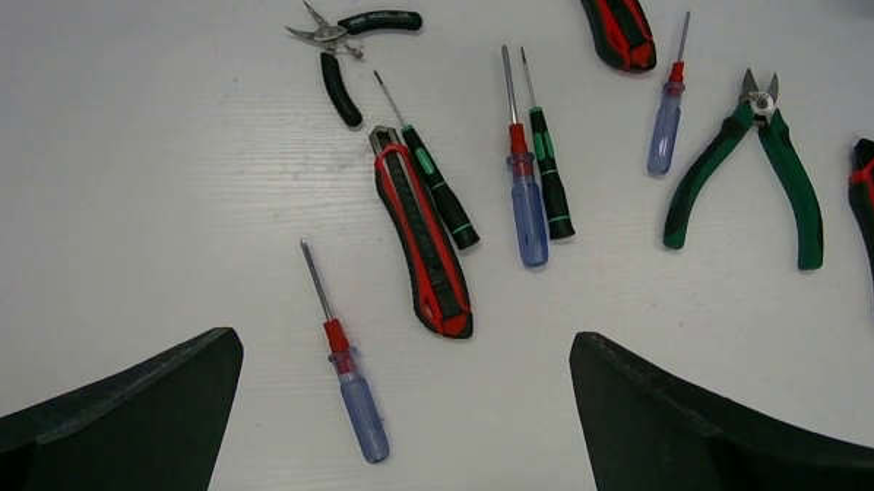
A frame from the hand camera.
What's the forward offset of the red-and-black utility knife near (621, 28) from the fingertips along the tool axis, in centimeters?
32.0 cm from the fingertips.
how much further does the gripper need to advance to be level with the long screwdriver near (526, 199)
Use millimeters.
Looks like 218 mm.
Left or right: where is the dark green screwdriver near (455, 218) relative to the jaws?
Right!
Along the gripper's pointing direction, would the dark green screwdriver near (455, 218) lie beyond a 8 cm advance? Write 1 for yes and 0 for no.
1
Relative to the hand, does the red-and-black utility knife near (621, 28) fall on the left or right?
The answer is right.
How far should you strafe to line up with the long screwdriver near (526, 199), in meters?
Should be 0.076 m right.
